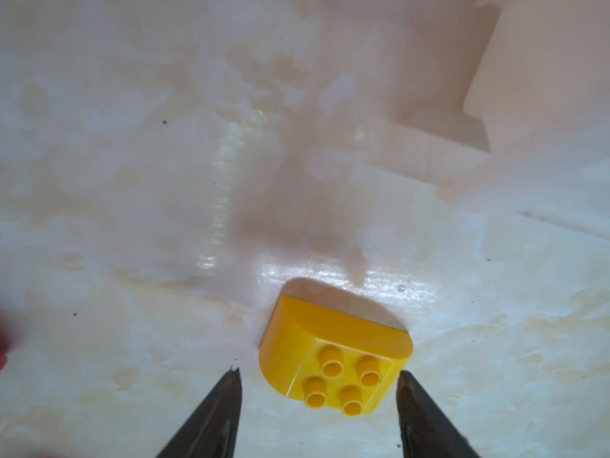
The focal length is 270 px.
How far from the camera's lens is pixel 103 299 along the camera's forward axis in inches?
4.55

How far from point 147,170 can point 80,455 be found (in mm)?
153

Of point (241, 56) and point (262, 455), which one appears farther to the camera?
point (262, 455)

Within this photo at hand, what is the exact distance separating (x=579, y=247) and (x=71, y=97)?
7.81 inches

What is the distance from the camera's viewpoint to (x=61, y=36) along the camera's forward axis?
0.082 meters

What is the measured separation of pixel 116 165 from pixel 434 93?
109mm

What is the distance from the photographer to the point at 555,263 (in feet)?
0.380

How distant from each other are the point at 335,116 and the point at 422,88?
1.17 inches

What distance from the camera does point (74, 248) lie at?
0.107 m

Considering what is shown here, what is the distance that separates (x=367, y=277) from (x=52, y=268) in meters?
0.123

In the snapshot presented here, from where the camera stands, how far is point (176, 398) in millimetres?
137

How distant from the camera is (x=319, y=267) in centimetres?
11.3

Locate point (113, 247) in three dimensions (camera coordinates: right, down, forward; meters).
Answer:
(-0.072, 0.007, 0.107)

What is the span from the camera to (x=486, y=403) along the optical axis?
0.487 ft

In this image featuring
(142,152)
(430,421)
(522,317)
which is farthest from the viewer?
(522,317)

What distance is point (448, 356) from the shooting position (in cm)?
13.4

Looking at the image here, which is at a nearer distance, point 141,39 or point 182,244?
point 141,39

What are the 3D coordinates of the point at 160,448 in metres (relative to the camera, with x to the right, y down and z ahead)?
(-0.076, 0.109, 0.151)

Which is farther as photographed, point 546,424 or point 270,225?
point 546,424

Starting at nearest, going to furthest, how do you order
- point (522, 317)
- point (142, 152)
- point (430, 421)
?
point (430, 421) → point (142, 152) → point (522, 317)

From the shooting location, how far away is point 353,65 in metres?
0.086

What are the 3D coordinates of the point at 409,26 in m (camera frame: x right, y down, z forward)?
(0.032, -0.058, 0.082)

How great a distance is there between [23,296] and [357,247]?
13.3 centimetres
